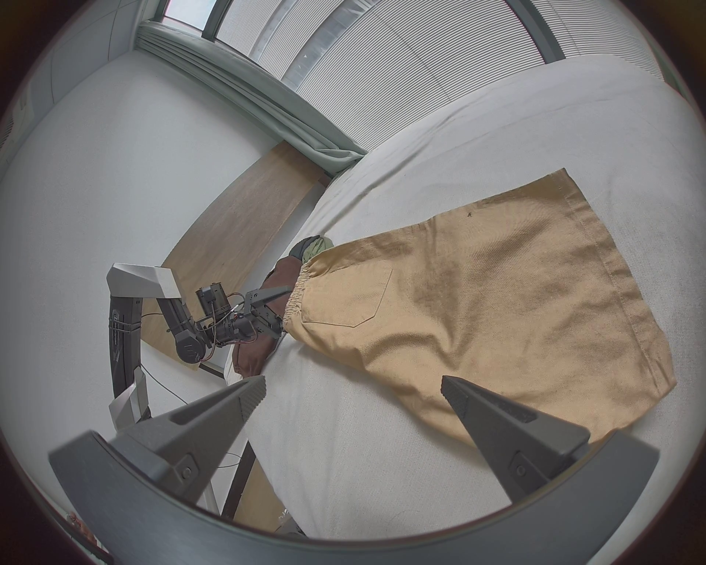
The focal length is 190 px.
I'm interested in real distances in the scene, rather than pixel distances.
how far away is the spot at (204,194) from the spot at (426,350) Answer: The distance is about 122 centimetres.
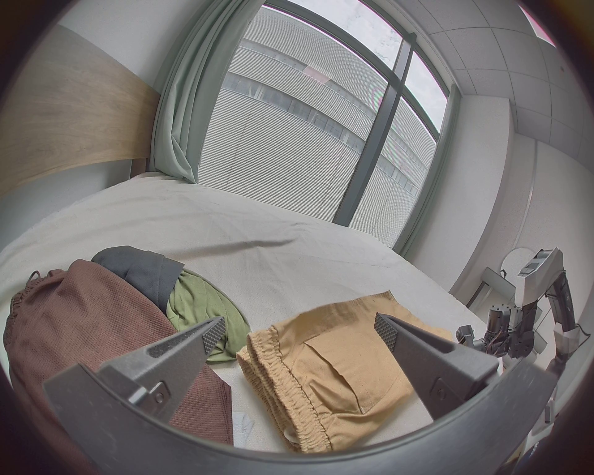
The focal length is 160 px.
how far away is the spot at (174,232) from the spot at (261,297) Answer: The distance is about 28 centimetres.
